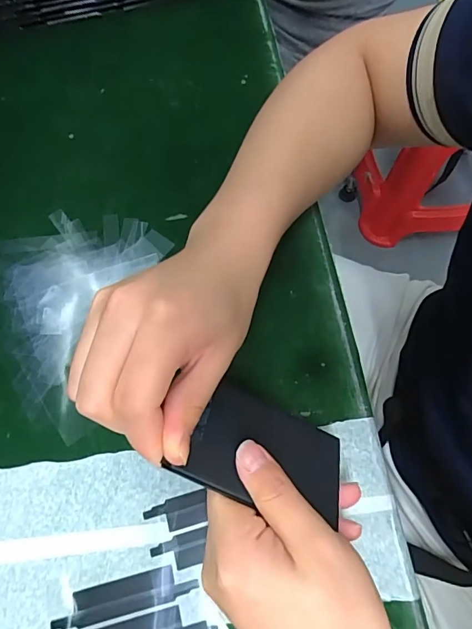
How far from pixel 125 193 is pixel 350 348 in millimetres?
202

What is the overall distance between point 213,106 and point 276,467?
0.981ft

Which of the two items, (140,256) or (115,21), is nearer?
(140,256)

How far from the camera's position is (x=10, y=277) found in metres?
0.295

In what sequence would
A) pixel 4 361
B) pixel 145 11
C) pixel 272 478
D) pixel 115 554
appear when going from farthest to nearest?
pixel 145 11
pixel 4 361
pixel 115 554
pixel 272 478

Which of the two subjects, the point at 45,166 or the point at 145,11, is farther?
the point at 145,11

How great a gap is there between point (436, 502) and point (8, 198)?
0.451m

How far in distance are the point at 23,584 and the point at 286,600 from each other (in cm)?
15.4

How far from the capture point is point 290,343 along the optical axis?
0.280 meters

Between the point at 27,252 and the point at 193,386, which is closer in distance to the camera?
the point at 193,386

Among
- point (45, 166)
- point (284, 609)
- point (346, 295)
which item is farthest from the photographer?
point (346, 295)

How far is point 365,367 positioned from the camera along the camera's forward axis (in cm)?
49.6

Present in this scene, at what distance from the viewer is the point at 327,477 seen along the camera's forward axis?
22.5 cm

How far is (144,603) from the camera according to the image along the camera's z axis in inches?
8.95

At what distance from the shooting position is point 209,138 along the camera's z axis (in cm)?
34.5

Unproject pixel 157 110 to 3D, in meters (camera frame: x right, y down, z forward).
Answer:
(-0.067, -0.175, 0.354)

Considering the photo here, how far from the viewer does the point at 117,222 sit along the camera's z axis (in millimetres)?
312

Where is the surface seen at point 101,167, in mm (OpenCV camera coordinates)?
(-108, -118, 331)

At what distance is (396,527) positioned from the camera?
0.788 ft

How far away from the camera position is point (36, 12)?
1.238ft

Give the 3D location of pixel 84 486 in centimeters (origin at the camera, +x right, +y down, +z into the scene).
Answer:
(-9.0, 10.1, 24.8)

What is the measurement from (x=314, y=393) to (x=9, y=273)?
0.227 meters

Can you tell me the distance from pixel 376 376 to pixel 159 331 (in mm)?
379
